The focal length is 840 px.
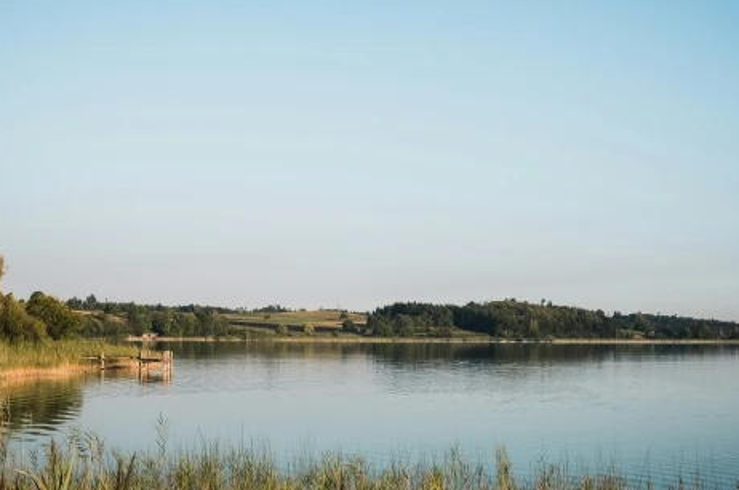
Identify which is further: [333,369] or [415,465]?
[333,369]

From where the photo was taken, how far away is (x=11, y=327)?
5448 cm

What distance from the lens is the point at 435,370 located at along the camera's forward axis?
65.7 m

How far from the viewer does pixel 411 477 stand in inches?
685

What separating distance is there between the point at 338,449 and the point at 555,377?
37605 millimetres

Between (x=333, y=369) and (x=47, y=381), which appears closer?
(x=47, y=381)

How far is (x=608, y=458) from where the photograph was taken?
23566mm

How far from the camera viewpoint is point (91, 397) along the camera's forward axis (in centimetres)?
3839

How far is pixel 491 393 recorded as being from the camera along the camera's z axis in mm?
45101

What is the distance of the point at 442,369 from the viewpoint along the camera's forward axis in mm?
67993

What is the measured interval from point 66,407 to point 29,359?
14619 mm

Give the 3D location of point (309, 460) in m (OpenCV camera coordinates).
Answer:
(-1.52, 5.44, 21.33)

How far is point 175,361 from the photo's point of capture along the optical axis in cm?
7816

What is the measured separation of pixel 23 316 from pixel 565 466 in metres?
45.3

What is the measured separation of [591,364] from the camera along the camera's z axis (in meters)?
77.6

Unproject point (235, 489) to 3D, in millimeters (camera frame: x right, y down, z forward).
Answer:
(-2039, 3721, 12866)

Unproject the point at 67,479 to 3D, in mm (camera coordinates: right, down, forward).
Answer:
(-2192, 1703, 6117)

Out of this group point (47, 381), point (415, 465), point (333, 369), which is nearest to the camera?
point (415, 465)

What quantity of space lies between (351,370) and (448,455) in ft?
138

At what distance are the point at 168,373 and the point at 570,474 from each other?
39.2 m

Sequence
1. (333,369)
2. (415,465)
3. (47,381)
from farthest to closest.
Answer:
1. (333,369)
2. (47,381)
3. (415,465)

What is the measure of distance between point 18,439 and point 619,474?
16.3m
